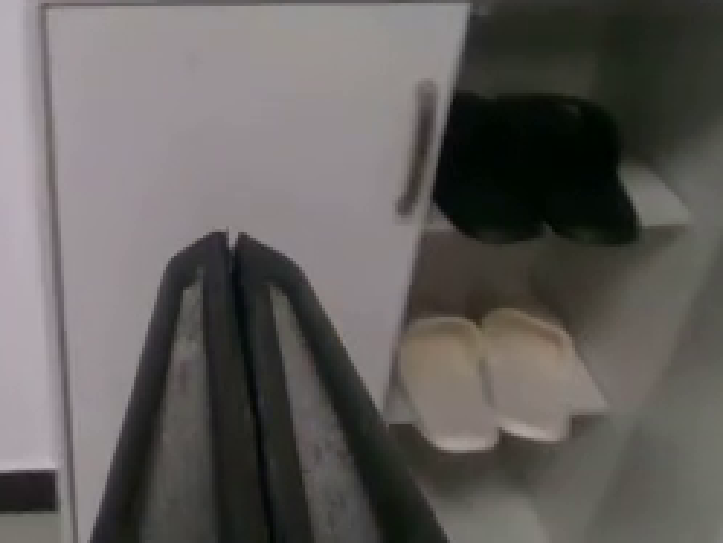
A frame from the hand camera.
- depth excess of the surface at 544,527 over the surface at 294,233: 35.3 cm.
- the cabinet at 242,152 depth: 48.8 cm.
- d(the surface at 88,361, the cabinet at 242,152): 15.7 cm.
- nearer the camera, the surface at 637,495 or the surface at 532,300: The surface at 637,495.
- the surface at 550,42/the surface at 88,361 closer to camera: The surface at 88,361.
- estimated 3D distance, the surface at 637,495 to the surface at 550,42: 34.1 cm.
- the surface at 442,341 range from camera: 77.3 cm.
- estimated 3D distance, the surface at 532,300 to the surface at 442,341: 13.2 cm.
